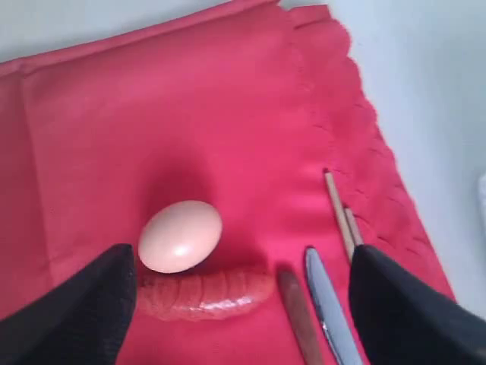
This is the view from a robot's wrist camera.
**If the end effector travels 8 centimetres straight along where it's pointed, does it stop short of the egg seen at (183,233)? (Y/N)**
Y

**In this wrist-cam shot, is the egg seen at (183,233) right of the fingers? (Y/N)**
N

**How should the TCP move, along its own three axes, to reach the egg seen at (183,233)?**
3.7 centimetres left, 4.7 centimetres down and 10.5 centimetres forward

